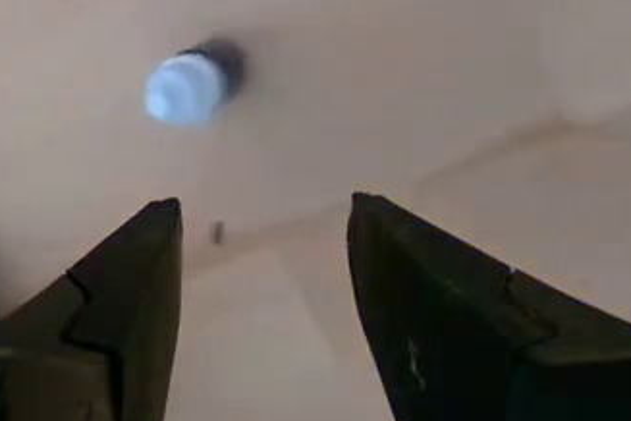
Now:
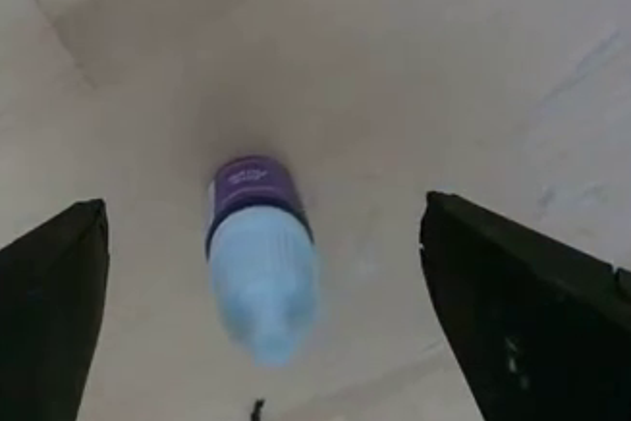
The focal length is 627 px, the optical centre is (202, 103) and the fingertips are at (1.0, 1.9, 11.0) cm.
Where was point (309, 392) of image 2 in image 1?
[255, 221]
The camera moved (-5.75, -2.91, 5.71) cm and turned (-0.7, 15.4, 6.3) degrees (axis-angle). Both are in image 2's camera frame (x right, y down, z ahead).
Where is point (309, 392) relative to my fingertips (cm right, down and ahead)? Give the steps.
Same point in image 1: (255, 221)
Lens distortion: small
With the camera's turn undone = (255, 221) rotated by (0.7, -15.4, -6.3) degrees = (98, 217)
Shift in x = 98 - 309 = -211 px
Pixels from centre = 98 - 202 = -104 px
Depth = (focal length * move right - pixels from centre * move ahead) / shift = (627 * (-5.75) - (-104) * 5.71) / (-211) = (-3605.25 - (-593.84)) / (-211) = -3011.41 / (-211) = 14.3 cm
Right of the camera = (x - centre x) * depth / focal length = (309 - 202) * 14.3 / 627 = 2.4 cm
Down from the camera = (y - centre y) * depth / focal length = (392 - 103) * 14.3 / 627 = 6.6 cm
Offset = (right, down, depth) - fingertips = (2.4, 6.6, 14.3) - (1.0, 1.9, 11.0) = (1.4, 4.7, 3.3) cm
Between the fingers? no
